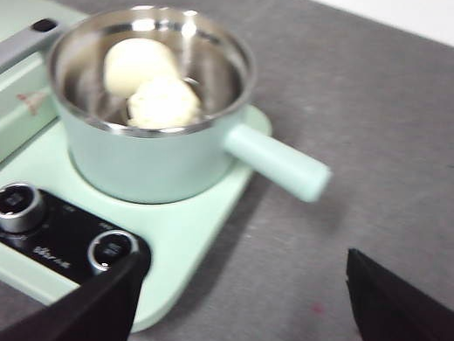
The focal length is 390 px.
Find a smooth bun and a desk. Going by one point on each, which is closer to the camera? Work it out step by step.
Smooth bun: at (137, 60), depth ≈ 33.2 cm
Desk: at (395, 136), depth ≈ 50.7 cm
Comparison: 33.2 < 50.7
Answer: smooth bun
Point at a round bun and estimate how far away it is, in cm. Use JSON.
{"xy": [164, 101], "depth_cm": 31.2}
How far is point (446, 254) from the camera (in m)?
0.402
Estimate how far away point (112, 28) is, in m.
0.342
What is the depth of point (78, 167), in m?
0.331
